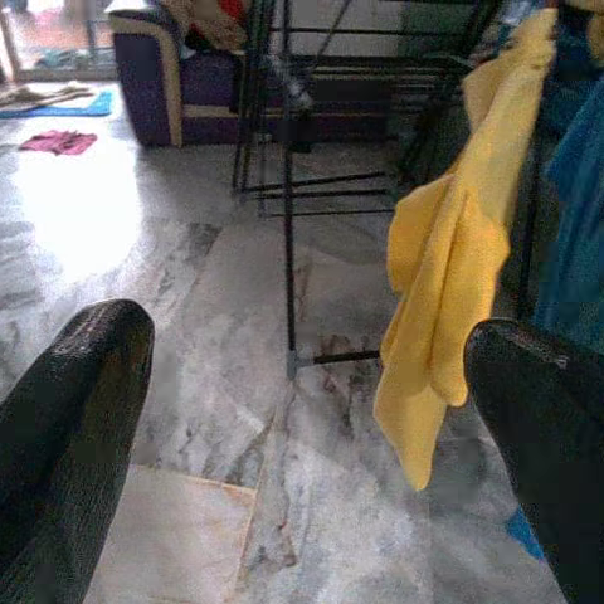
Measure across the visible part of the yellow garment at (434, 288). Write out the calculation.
Real size ≈ 42.2 cm
Endpoints: (390, 442), (504, 53)
Size in the image = √((504 - 390)² + (442 - 53)²) = 405 px
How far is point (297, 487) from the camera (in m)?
0.87
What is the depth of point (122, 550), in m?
0.77
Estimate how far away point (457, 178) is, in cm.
40.1
